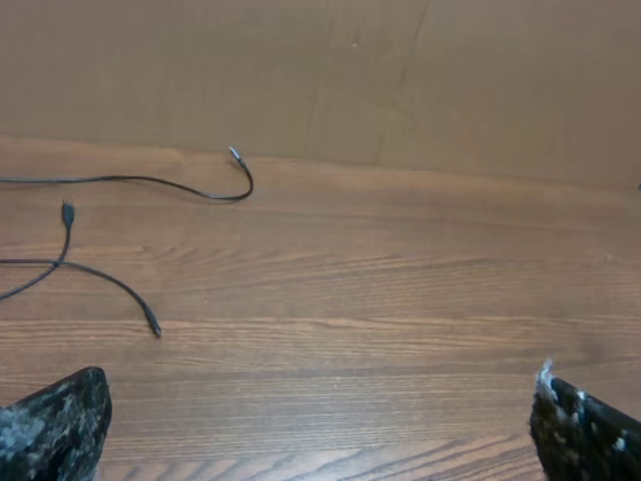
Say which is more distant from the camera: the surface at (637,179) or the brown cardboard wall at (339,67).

surface at (637,179)

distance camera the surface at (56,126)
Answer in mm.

717

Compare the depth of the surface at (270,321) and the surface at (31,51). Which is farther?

surface at (31,51)

